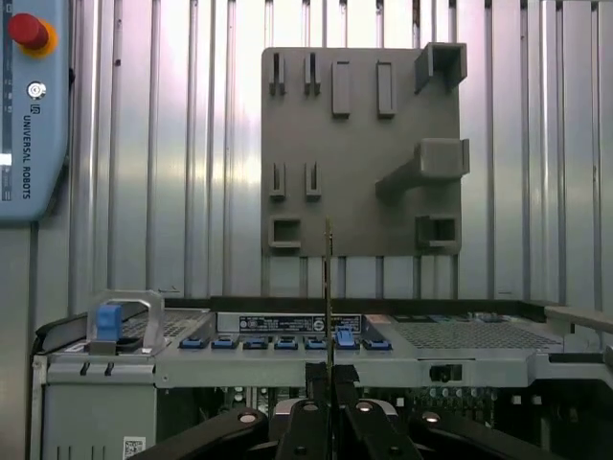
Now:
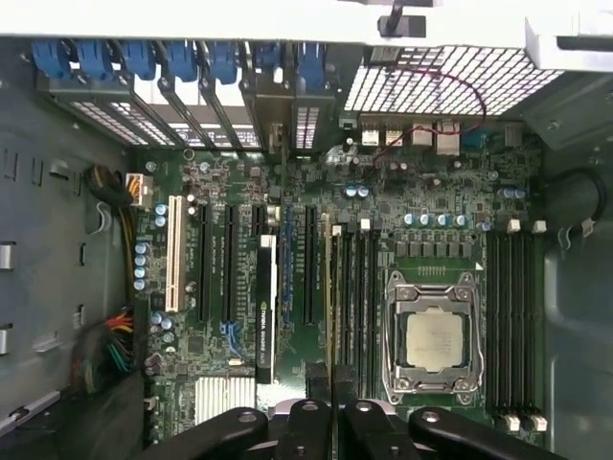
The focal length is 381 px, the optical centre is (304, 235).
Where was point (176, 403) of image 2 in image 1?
out of view
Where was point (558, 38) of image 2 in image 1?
[549, 355]
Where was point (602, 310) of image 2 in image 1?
out of view
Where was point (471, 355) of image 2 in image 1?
out of view
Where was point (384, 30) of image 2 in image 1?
[434, 376]
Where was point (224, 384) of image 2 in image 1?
out of view
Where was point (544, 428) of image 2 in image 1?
out of view
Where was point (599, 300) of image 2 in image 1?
out of view
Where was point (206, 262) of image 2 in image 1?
hidden
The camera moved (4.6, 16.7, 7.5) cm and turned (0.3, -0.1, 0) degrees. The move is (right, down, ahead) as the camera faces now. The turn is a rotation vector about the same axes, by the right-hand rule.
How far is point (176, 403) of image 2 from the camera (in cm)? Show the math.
Match in image 1: out of view, so can't triangulate
Depth by eye ~ 28.8 cm
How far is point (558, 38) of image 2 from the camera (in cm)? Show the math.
Match in image 1: (549, 355)
Lens distortion: small
Without the rotation = (549, 355) rotated by (-0.3, 0.1, 0) degrees = (550, 357)
Disparity in y = 357 - 38 = 319 px
Pixels from centre = 357 - 235 = 122 px
Depth = (focal length * move down - pixels from centre * move ahead) / disparity = (381 * 16.7 - 122 * 7.5) / 319 = (6362.7 - 915) / 319 = 5447.7 / 319 = 17.1 cm
